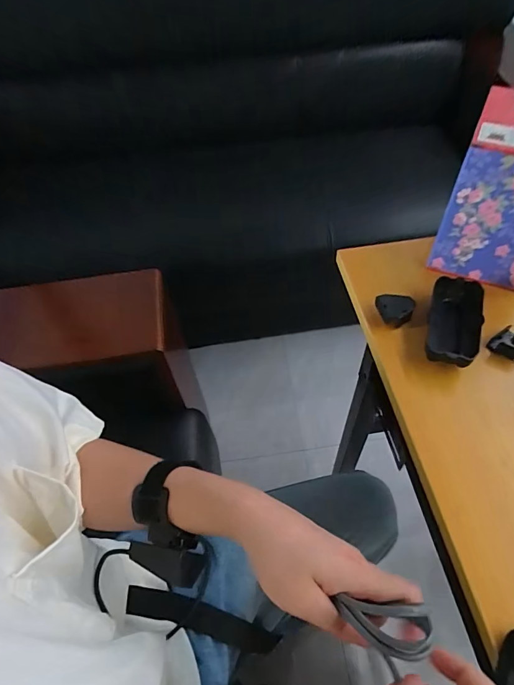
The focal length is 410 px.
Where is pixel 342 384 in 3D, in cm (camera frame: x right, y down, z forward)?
(26.6, 14.5, 123.9)

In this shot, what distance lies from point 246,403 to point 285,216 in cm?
61.4

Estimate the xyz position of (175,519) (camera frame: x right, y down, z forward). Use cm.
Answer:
(-6.6, 14.7, 31.2)

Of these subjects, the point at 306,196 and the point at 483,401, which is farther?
the point at 306,196

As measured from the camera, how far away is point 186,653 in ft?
1.253

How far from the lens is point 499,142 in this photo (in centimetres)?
41.4

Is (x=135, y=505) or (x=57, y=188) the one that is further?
(x=57, y=188)

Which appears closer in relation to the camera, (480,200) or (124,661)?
(124,661)

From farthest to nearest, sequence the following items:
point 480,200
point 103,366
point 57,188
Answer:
point 57,188 > point 103,366 > point 480,200

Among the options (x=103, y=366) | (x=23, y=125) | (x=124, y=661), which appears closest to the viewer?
(x=124, y=661)

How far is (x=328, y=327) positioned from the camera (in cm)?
132.7

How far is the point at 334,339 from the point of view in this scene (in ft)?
4.306

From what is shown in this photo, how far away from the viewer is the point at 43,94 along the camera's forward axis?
3.936 ft

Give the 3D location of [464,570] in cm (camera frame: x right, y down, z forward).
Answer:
(17.1, 18.8, 29.3)

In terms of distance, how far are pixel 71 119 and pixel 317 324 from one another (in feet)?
2.846

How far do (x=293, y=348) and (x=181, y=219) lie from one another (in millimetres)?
574

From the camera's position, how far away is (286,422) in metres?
1.209

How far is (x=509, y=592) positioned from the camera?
0.278 m

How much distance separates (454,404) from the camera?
39.1cm

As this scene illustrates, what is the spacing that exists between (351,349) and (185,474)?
40.42 inches

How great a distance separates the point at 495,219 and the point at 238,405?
3.024ft

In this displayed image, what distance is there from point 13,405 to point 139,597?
0.826 feet

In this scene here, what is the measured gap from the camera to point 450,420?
1.250 ft
